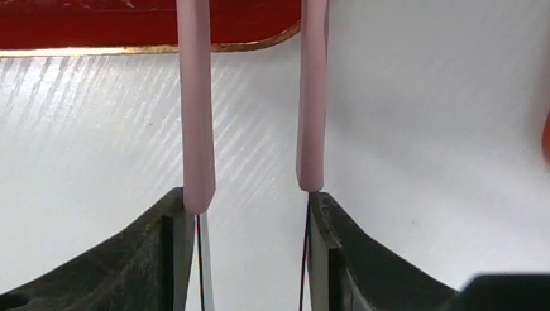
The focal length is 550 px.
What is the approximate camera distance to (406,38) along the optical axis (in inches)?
7.60

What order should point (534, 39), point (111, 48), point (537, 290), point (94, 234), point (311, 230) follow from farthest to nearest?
1. point (94, 234)
2. point (534, 39)
3. point (111, 48)
4. point (311, 230)
5. point (537, 290)

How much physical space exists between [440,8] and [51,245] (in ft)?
0.577

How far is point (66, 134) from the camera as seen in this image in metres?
0.200

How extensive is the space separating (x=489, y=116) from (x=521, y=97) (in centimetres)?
1.3

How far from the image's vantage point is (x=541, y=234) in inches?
9.55

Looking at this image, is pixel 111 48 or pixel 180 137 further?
pixel 180 137

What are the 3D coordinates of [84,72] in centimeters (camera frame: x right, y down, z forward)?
(-6.6, -2.9, 18.9)

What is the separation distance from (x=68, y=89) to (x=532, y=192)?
189mm

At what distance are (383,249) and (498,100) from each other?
0.441 feet

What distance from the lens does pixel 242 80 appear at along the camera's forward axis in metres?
0.195

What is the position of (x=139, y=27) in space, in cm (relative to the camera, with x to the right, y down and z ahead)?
(-4.4, -4.1, 17.5)

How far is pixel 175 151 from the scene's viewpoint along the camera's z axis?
0.207m

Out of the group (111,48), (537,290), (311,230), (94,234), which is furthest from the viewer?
(94,234)

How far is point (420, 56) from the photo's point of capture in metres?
0.197

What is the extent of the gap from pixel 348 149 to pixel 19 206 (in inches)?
5.11

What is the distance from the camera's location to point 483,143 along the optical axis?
0.712ft

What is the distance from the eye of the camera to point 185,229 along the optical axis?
13.7 cm

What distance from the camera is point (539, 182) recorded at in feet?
0.750

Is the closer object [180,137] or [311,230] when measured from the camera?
[311,230]

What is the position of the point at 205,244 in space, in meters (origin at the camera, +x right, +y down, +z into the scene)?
(-0.029, 0.037, 0.229)

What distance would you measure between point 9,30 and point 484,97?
0.169 meters

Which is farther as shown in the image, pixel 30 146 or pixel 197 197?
pixel 30 146
